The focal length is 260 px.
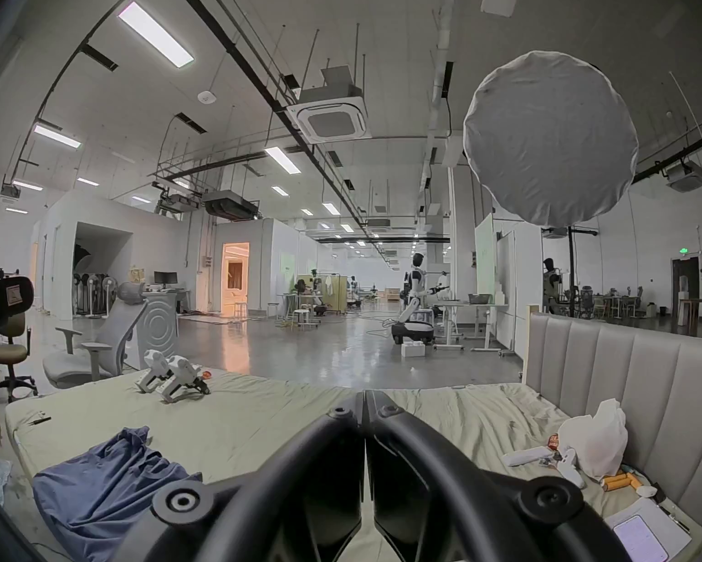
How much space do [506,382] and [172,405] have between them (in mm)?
2686

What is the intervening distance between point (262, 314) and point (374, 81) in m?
6.480

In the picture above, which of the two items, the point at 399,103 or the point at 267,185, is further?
the point at 267,185

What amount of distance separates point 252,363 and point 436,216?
6.387 meters

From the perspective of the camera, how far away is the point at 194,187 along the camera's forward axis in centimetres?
678.2

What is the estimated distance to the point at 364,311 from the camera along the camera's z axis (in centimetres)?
749.5

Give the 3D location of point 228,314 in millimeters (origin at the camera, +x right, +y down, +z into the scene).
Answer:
(-3608, 974, 7026)

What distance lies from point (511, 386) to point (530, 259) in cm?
216.9

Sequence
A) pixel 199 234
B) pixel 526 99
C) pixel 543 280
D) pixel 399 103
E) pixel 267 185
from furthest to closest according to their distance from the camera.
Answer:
pixel 267 185, pixel 199 234, pixel 399 103, pixel 543 280, pixel 526 99

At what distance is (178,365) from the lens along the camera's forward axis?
888 mm

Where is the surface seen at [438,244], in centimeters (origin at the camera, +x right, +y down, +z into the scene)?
(255.4, -108.0, 728.5)

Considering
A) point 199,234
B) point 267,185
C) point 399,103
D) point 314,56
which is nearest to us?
point 314,56

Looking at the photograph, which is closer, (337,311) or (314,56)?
(314,56)

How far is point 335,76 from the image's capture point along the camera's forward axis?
164.91 inches

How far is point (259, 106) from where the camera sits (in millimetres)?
4959

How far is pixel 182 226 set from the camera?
695.4 centimetres

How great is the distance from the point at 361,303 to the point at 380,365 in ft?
14.619

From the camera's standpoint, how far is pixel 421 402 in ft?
3.152

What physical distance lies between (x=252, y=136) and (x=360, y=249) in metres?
4.666

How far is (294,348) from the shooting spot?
157.24 inches

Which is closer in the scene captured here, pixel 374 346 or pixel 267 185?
pixel 374 346

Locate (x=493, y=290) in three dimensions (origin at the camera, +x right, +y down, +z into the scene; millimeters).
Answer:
(2127, 136, 3483)

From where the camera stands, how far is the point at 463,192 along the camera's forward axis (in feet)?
18.772
